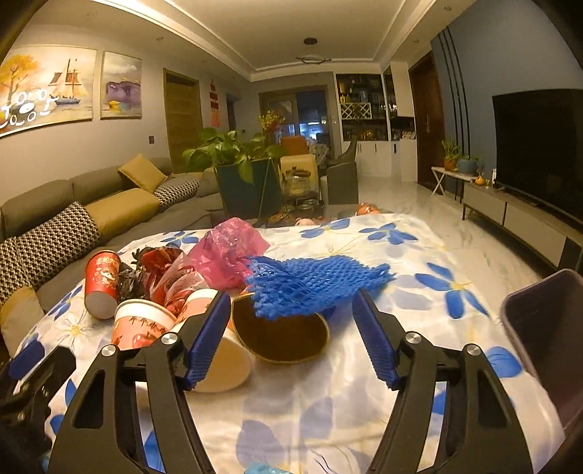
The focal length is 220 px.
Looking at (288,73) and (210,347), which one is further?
(288,73)

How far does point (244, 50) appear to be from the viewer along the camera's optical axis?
2.842 metres

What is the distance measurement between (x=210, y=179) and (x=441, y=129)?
3.319 m

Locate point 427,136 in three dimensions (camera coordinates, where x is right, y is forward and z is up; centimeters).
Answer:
(238.0, 309.9, 177.7)

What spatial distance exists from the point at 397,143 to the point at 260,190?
4.366 meters

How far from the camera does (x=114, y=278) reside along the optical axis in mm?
236

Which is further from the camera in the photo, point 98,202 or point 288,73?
point 288,73

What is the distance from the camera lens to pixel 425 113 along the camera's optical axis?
116.83 inches

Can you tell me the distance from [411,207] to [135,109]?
3.314 metres

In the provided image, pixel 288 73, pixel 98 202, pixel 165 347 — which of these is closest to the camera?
pixel 165 347

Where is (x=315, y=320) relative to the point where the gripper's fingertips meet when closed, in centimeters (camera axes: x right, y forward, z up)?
(1.8, 3.3, -2.5)

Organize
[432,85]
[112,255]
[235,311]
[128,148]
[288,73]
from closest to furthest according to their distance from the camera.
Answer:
1. [235,311]
2. [112,255]
3. [128,148]
4. [432,85]
5. [288,73]

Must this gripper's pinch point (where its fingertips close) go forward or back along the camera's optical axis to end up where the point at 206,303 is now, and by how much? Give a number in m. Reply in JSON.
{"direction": "forward", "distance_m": 0.050}

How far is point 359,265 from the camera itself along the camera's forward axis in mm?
231

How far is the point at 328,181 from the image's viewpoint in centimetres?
202.4

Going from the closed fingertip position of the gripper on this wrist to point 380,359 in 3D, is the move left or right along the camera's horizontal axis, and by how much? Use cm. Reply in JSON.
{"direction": "right", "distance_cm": 3.4}

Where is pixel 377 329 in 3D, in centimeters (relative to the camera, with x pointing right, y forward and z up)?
(3.5, 8.1, -3.6)

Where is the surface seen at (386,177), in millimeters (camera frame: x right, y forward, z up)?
(2012, 4304, 1285)

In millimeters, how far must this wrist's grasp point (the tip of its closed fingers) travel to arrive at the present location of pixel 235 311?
51

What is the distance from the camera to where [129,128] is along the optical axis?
168.6cm

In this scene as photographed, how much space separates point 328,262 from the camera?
0.710 ft

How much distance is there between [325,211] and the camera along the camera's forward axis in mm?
1061

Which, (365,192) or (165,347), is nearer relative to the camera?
(165,347)

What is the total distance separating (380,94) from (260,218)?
4902 millimetres

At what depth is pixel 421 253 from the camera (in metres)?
0.277

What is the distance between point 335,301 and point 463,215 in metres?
2.375

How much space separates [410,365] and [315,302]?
9.9 cm
